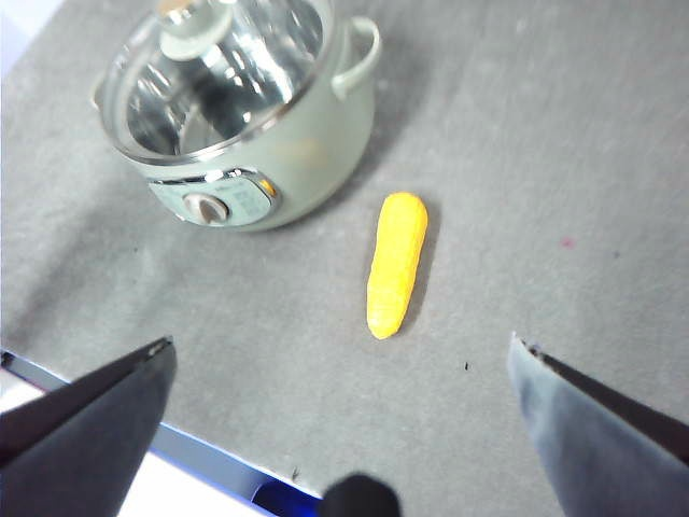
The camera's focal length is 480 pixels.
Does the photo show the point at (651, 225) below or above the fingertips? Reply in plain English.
In the photo, the point at (651, 225) is above the fingertips.

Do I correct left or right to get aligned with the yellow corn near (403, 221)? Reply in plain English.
The answer is right.

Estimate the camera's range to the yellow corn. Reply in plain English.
Estimated at 41 centimeters.

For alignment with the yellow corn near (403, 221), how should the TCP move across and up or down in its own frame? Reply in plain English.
The gripper should go 4 centimeters to the right and 5 centimeters down.

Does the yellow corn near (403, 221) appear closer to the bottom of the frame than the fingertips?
No.

